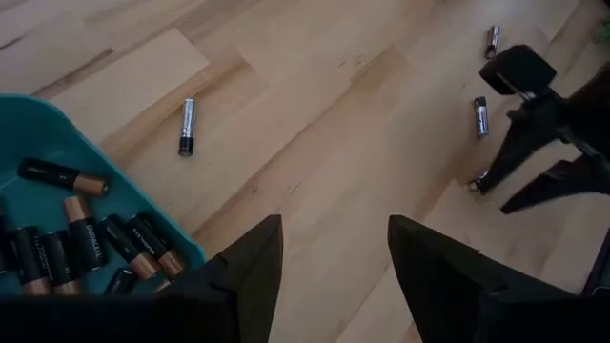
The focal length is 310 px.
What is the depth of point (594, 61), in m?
0.424
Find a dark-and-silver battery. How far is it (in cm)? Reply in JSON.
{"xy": [479, 101], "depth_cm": 33.3}
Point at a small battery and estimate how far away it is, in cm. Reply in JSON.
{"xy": [187, 138], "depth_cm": 22.9}
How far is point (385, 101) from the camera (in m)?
0.302
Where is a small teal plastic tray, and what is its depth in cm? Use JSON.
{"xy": [41, 136], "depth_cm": 18.8}
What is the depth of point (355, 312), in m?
0.251
